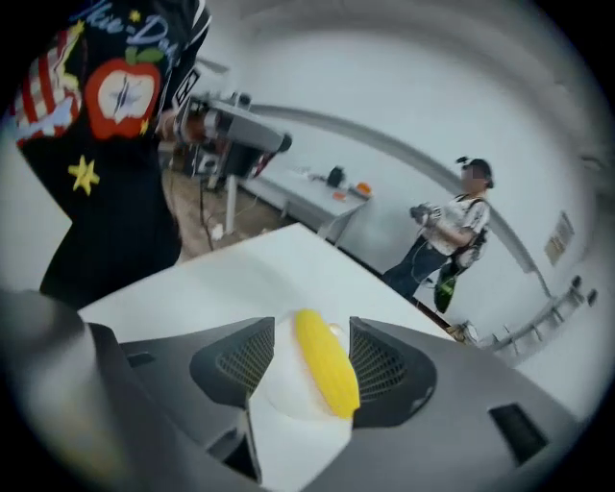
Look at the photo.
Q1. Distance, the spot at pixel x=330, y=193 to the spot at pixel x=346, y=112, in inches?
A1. approx. 39 inches

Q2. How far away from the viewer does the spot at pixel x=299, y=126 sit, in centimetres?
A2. approx. 151 centimetres

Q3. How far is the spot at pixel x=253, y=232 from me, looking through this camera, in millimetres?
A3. approx. 1571 millimetres

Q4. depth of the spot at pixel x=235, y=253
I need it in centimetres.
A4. approx. 31 centimetres

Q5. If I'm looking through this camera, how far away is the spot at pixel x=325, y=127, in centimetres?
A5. approx. 140 centimetres

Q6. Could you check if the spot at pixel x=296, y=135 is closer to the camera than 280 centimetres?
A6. yes

